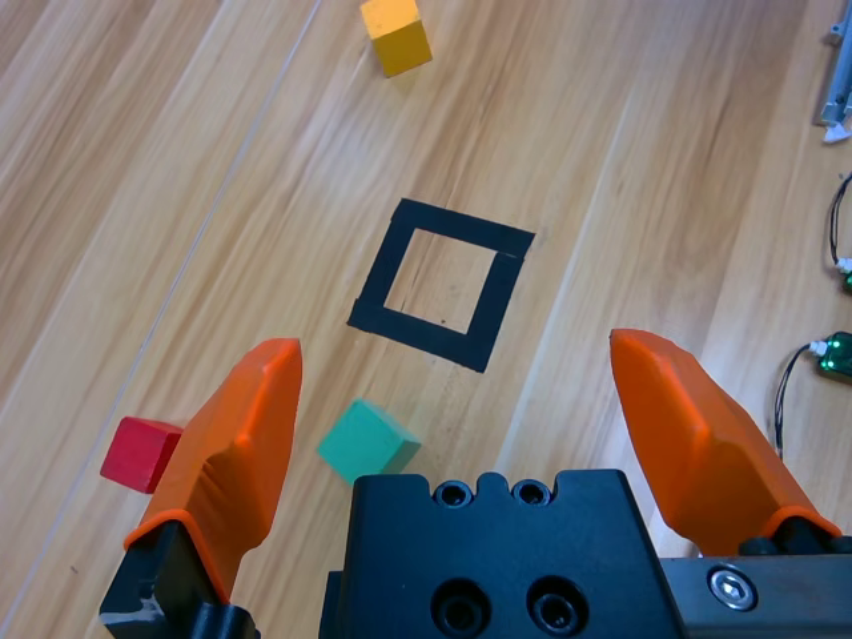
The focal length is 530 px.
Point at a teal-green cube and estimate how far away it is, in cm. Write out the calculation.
Pixel: (365, 445)
Opposite edges: (343, 476), (392, 418)
Apparent size = √((392 − 343)² + (476 − 418)²) = 76 px
Real size ≈ 4.3 cm
Distance = focal length × real size ÷ apparent size = 530 × 4.3 ÷ 76 = 30.0 cm
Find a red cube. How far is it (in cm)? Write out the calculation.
Pixel: (143, 445)
Opposite edges: (125, 486), (153, 421)
Apparent size = √((153 − 125)² + (486 − 421)²) = 71 px
Real size ≈ 4.4 cm
Distance = focal length × real size ÷ apparent size = 530 × 4.4 ÷ 71 = 32.8 cm
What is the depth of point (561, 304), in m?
0.338
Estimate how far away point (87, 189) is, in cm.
46.9
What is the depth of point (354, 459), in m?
0.300
